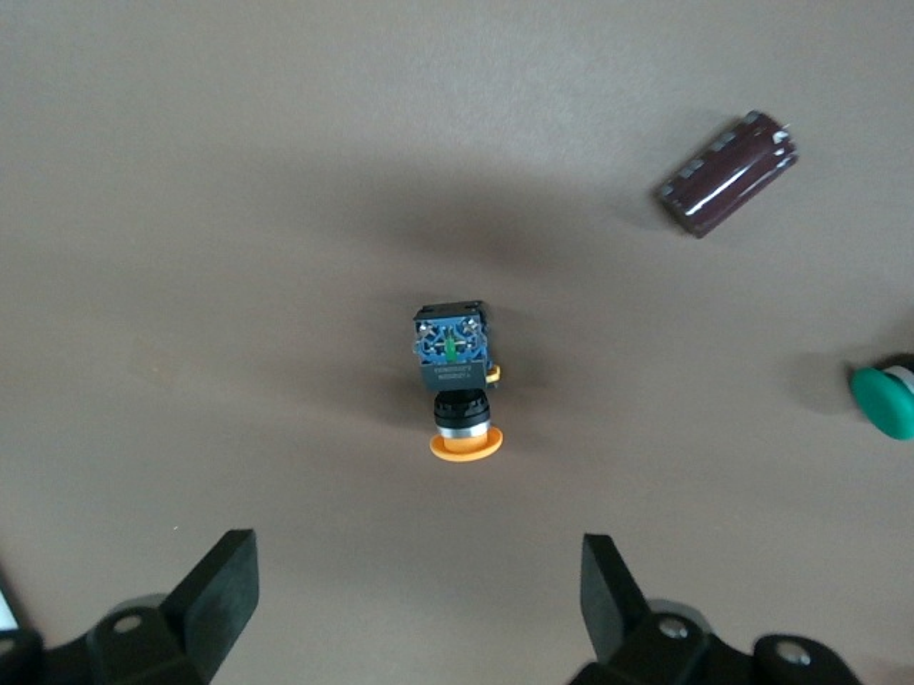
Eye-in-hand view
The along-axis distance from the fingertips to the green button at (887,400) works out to 10.3 centimetres.
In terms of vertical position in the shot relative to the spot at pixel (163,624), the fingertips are further up.
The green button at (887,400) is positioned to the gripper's right.
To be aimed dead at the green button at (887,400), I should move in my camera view up.
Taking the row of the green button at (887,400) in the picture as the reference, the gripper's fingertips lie below it.
